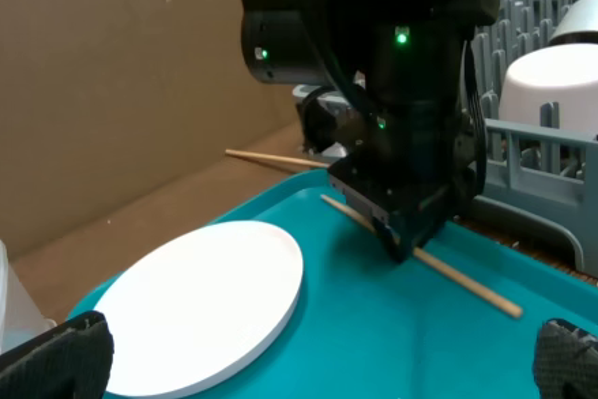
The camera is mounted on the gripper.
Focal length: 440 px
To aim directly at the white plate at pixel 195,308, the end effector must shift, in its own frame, down.
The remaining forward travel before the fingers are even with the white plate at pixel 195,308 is 21.0 centimetres.
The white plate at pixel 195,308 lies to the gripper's left.
